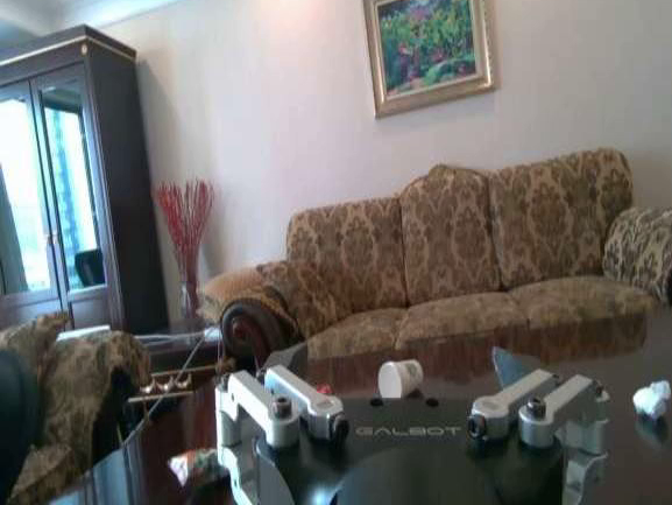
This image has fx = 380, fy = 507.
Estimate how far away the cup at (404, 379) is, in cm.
91.7
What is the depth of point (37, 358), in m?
1.343
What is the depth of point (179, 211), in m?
2.702
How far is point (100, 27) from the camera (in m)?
2.973
